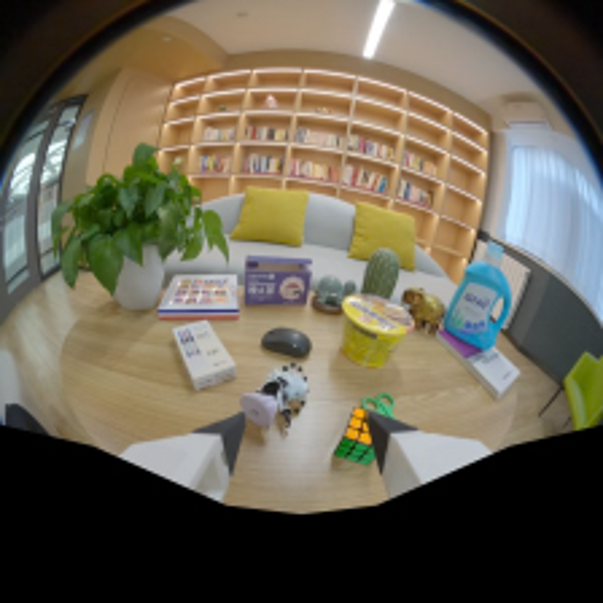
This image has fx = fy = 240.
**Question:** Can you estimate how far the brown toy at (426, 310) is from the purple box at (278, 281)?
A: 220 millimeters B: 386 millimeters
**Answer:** B

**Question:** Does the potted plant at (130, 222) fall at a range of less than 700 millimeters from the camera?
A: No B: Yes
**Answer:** B

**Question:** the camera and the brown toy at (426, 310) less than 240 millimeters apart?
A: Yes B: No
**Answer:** B

